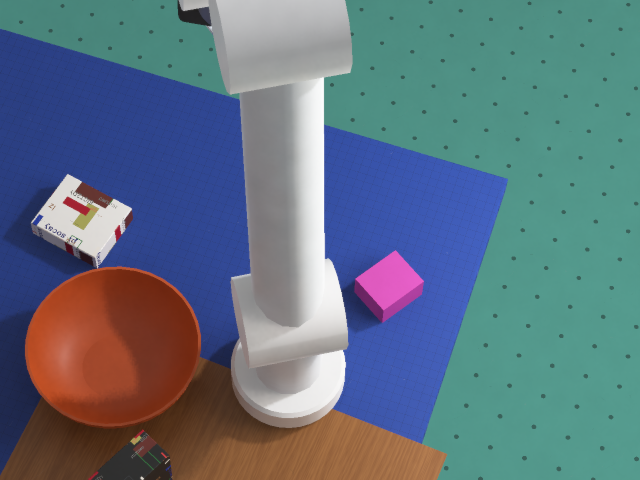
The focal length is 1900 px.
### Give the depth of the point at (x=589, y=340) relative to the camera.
about 3.06m

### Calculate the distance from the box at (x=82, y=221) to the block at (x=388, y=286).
about 0.35m

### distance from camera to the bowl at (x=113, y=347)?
about 2.05m

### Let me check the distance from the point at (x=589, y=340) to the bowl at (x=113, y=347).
about 1.21m

